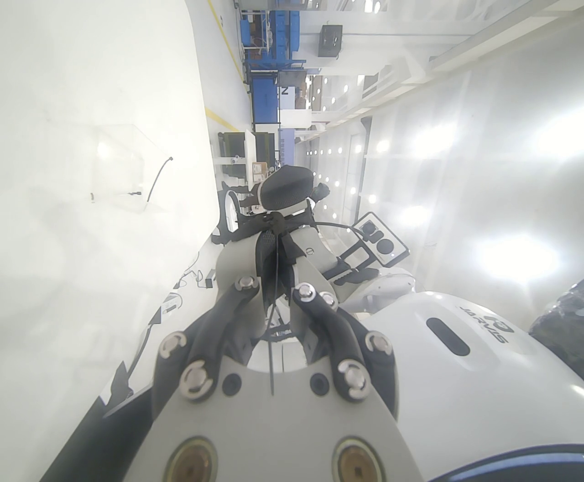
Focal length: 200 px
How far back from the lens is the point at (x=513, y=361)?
About 265 millimeters.
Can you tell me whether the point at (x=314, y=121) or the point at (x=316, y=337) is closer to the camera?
The point at (x=316, y=337).
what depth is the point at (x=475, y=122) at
About 3281 millimeters.
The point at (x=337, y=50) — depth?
About 4549 millimeters.
